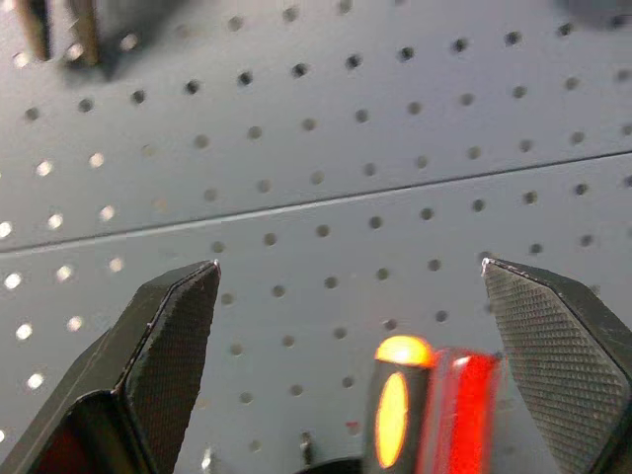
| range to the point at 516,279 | 89 millimetres. |
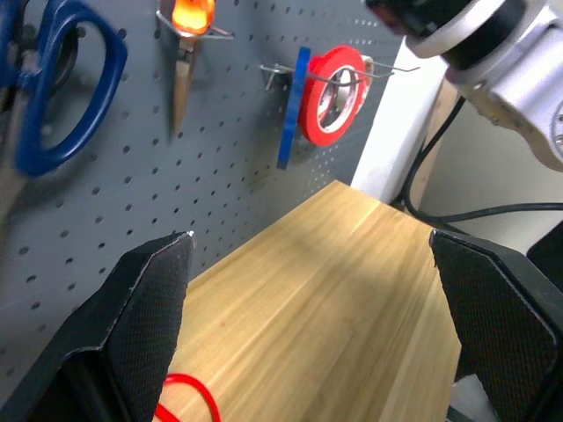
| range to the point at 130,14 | 184 millimetres. |
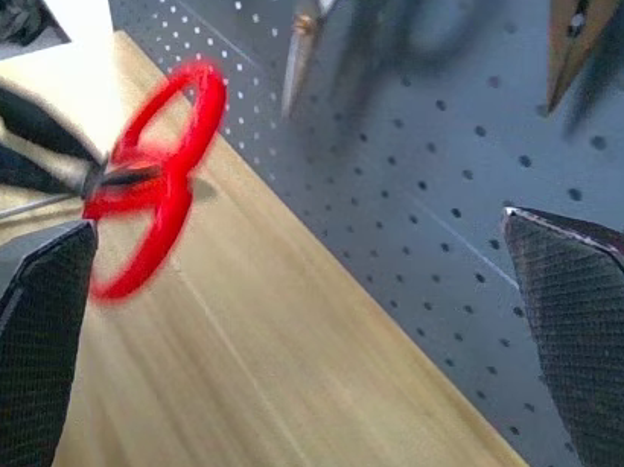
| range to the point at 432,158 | 306 millimetres. |
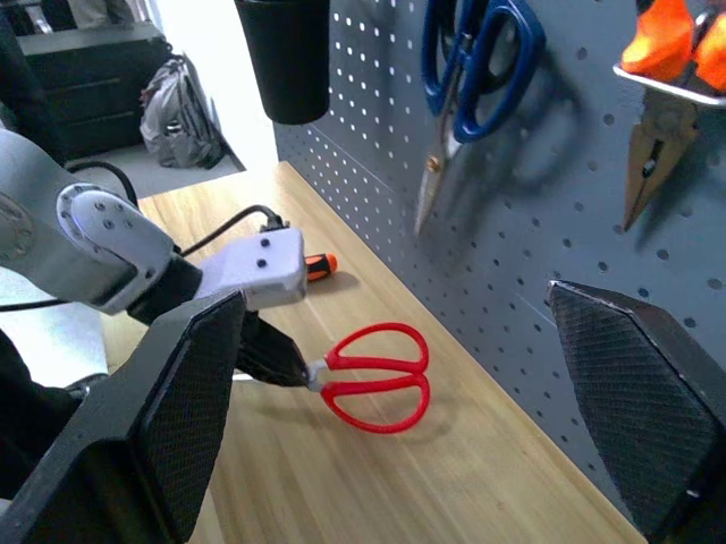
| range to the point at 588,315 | 88 millimetres. |
